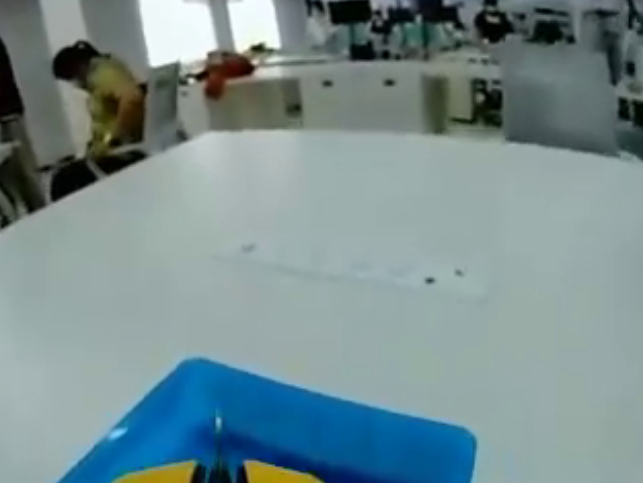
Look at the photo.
Operator: distance camera pixel [467, 171]
No need to be exact.
Robot: Roughly 27 in
Operator: Which is closer: pixel [356, 257], pixel [319, 93]?
Robot: Pixel [356, 257]
Operator: So is pixel [42, 364] further from the camera than 7 in, would you say? Return a boolean.
Robot: True
Operator: Tell me which of pixel [74, 449] and pixel [344, 31] sits nearer to the lens.
Robot: Pixel [74, 449]
Operator: What's the range from the camera to pixel [272, 225]? No need to be exact.
Robot: Roughly 21 in
Operator: Length of the straight line joining pixel [319, 93] and pixel [74, 449]? No need to be exact.
Robot: Roughly 102 in
